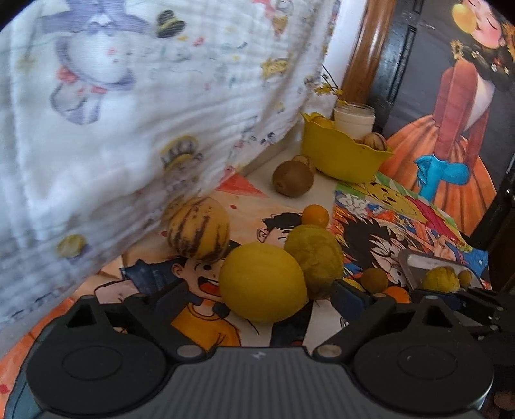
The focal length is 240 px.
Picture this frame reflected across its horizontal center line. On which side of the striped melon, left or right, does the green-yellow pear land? right
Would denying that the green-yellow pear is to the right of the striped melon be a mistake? yes
